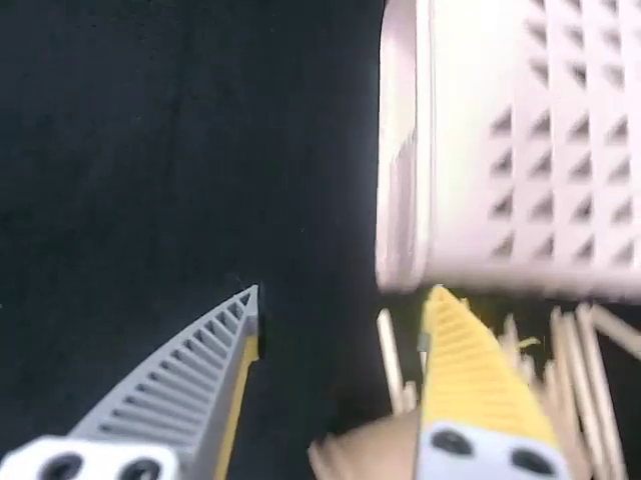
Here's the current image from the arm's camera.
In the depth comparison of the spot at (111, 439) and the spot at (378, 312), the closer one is the spot at (111, 439).
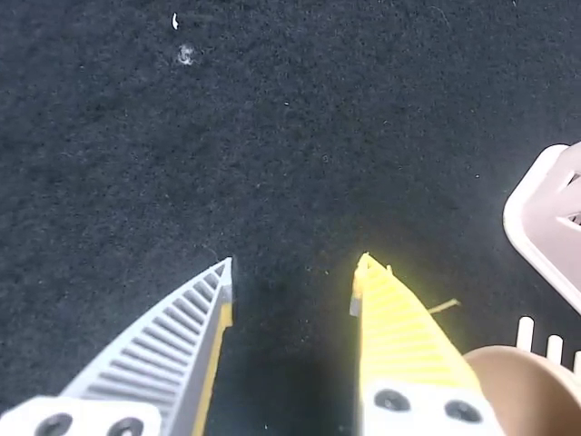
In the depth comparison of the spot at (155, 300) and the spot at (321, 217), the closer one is the spot at (155, 300).
